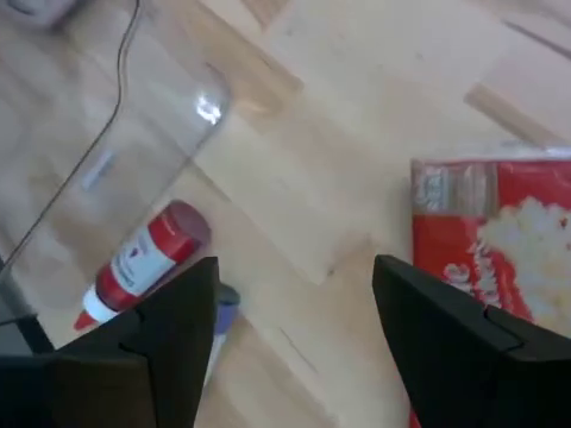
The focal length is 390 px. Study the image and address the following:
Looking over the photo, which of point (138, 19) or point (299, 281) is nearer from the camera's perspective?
point (299, 281)

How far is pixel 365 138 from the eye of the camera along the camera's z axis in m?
0.23

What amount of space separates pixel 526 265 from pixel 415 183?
0.06 meters

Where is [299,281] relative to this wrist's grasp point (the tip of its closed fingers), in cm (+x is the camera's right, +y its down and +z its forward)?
(0.2, 2.2, 12.4)

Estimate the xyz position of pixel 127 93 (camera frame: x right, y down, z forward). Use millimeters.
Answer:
(-121, -92, 290)

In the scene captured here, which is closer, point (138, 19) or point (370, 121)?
point (370, 121)

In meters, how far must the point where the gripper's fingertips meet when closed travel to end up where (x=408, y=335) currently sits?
0.03

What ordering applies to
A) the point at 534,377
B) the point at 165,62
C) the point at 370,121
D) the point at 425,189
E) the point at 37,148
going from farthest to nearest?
the point at 37,148, the point at 165,62, the point at 370,121, the point at 425,189, the point at 534,377

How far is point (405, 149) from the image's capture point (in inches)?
8.65

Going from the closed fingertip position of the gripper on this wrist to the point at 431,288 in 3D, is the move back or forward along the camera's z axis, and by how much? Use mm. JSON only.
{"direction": "back", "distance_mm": 23}

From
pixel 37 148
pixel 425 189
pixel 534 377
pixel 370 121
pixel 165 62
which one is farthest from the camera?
pixel 37 148

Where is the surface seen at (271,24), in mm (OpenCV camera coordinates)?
(-9, -125, 254)

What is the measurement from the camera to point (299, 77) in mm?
244

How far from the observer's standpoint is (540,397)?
0.176ft

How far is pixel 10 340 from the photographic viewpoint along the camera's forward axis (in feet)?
1.01

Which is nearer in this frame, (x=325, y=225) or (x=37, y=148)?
(x=325, y=225)

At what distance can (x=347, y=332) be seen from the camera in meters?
0.22

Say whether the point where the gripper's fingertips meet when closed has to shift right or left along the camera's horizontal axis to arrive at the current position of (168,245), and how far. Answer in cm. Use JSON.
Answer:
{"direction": "left", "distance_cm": 7.5}

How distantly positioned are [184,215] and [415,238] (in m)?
0.14

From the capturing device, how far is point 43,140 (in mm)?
318

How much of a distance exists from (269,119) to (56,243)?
0.657ft

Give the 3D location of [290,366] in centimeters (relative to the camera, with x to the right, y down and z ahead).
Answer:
(0.3, 9.1, 23.1)

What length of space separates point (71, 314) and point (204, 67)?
0.694ft

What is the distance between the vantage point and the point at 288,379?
23.1cm

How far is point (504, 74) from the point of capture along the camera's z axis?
206mm

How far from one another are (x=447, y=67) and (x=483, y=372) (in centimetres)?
19.3

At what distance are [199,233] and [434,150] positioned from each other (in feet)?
0.48
